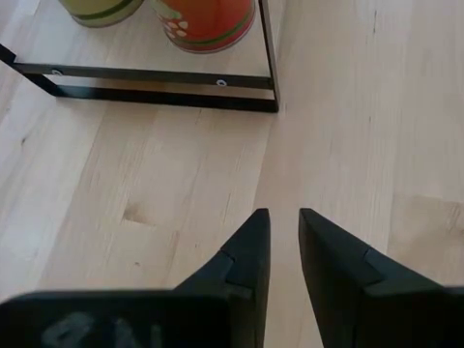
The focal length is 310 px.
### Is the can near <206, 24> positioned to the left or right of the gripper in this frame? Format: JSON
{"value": "left"}

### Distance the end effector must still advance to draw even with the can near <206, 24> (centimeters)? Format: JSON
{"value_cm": 11.4}

